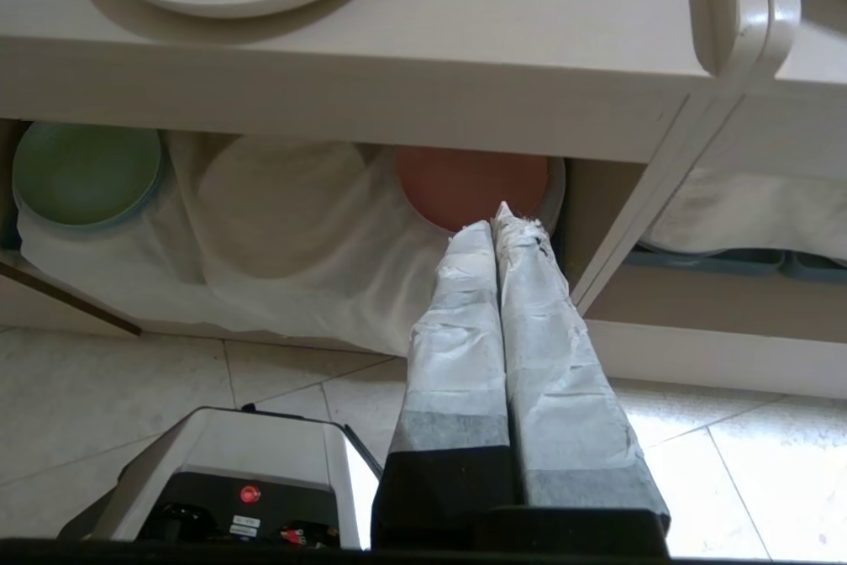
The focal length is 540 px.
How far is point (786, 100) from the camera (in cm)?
29.8
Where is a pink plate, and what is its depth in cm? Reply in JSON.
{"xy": [469, 184], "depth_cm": 71.1}
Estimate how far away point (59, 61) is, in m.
0.319
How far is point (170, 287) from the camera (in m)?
0.762
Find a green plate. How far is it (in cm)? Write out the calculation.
Position in the image: (85, 174)
Opposite edges: (11, 173), (161, 184)
Size in the image = √((161 - 11)² + (184 - 173)²) = 150 px
Real size ≈ 20.9 cm
Depth = focal length · real size / size in the image = 540 · 20.9 / 150 = 75.2 cm
